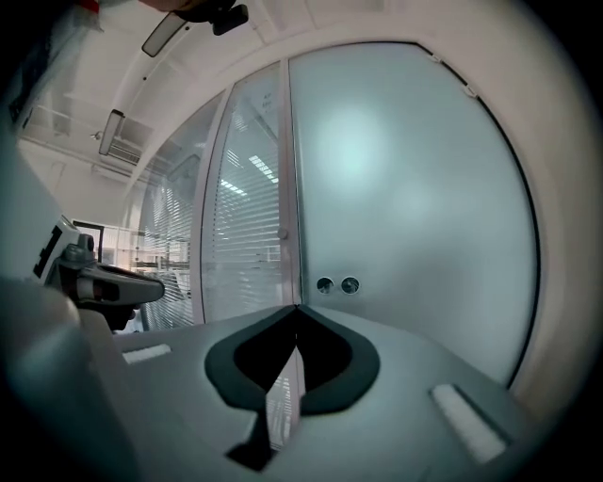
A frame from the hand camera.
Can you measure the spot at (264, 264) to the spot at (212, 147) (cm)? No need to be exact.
63 cm
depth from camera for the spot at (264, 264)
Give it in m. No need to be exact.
0.41 m
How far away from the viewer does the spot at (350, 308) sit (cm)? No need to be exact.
33 cm
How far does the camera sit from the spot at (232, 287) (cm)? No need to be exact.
45 cm
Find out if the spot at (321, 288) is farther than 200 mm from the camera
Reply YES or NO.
YES
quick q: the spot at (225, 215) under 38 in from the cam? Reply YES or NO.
YES
